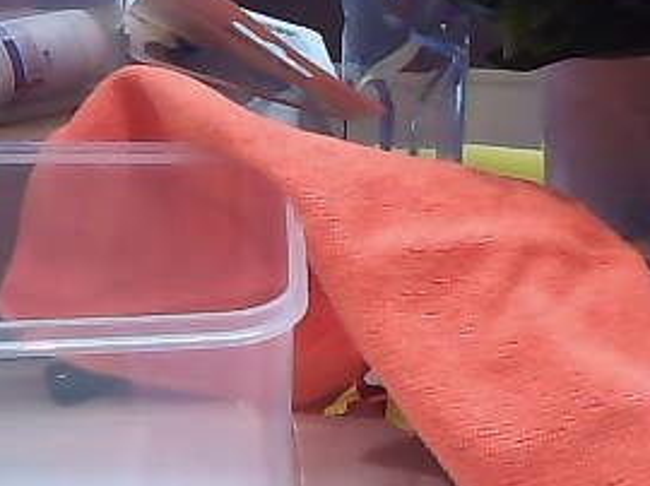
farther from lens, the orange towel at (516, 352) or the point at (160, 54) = point at (160, 54)
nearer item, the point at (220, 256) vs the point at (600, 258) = point at (600, 258)
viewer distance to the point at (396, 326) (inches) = 13.1
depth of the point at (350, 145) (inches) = 14.6
